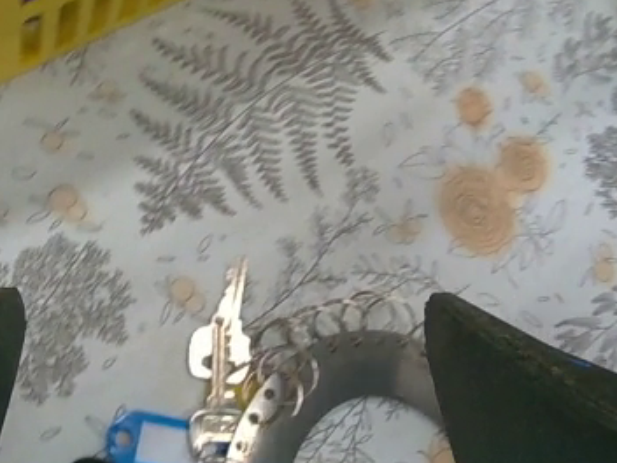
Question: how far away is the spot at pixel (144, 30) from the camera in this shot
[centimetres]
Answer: about 29.8 cm

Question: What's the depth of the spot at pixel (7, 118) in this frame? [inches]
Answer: about 10.3 in

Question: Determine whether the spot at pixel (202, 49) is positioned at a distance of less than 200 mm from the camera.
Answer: no

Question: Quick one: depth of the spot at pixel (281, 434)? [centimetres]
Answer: about 27.5 cm

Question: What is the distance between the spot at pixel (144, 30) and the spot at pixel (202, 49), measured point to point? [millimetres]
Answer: about 27 mm

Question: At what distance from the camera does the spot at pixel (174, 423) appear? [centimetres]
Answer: about 25.8 cm

